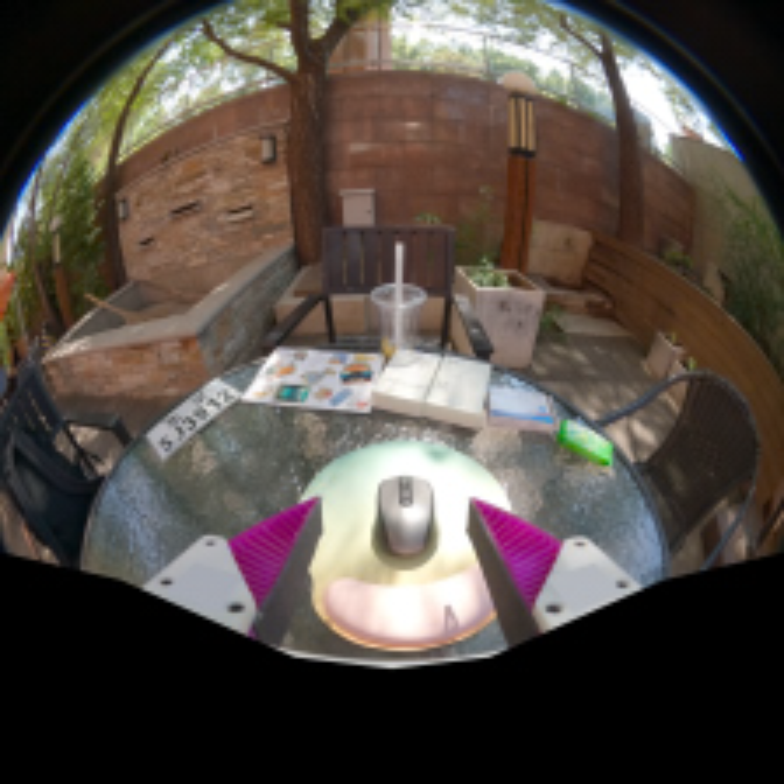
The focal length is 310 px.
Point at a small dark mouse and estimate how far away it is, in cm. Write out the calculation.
Location: (404, 502)
Opposite edges: (379, 516), (432, 516)
Size in pixels = 432 - 379 = 53 px
Actual size ~ 4.8 cm
Depth = focal length * actual size / size in pixels = 310 * 4.8 / 53 = 28.1 cm
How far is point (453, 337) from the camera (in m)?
1.979
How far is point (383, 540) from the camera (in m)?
0.270
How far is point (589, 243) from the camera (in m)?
2.610
